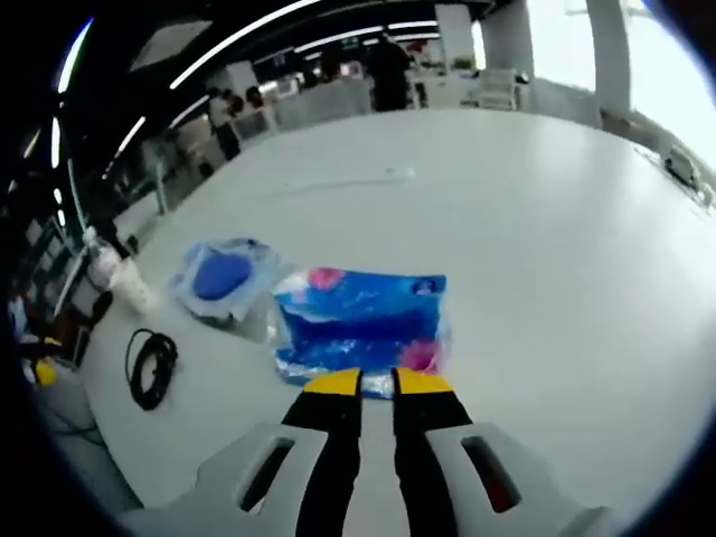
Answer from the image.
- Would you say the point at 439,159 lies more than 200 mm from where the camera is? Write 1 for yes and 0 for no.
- 1
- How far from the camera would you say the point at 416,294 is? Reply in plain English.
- 182 mm from the camera.
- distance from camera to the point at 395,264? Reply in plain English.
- Its depth is about 230 mm.
